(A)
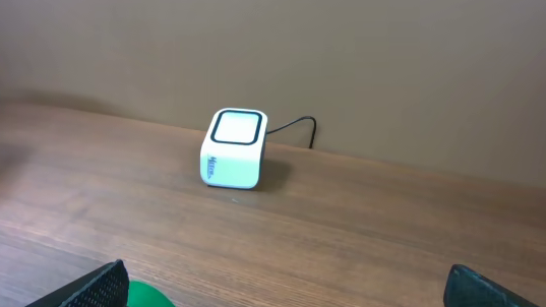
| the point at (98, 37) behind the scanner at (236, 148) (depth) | 8.6 inches |
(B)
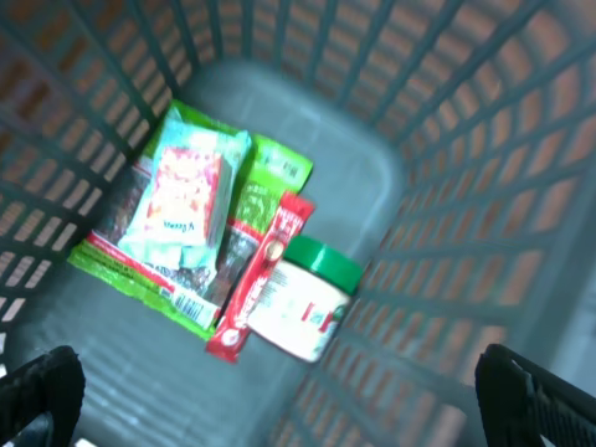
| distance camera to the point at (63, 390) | 3.4 inches |
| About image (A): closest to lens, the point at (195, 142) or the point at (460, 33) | the point at (460, 33) |
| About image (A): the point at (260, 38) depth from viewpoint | 23.4 inches |
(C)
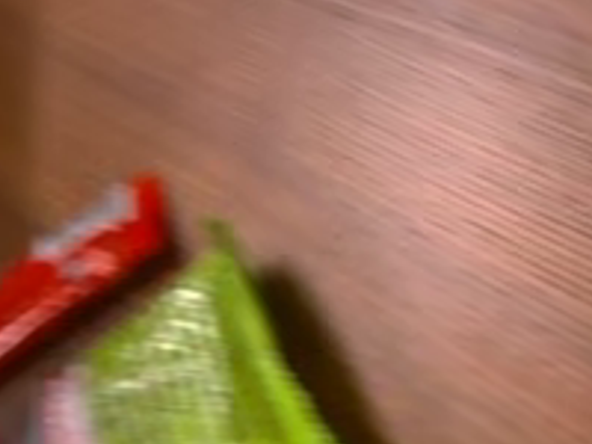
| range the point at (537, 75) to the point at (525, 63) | 0.2 inches |
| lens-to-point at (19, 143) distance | 13.7 inches |
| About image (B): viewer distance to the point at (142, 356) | 13.5 inches |
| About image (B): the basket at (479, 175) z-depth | 10.0 inches |
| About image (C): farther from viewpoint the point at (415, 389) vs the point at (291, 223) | the point at (291, 223) |
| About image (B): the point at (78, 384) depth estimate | 3.7 inches |
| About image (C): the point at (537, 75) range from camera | 9.4 inches |
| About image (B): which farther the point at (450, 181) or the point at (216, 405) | the point at (216, 405) |
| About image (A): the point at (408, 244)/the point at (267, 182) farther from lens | the point at (267, 182) |
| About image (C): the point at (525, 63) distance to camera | 9.5 inches |
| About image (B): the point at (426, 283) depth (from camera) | 9.5 inches |
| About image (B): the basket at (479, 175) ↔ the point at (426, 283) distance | 3.0 inches |
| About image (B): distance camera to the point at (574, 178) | 6.6 inches |
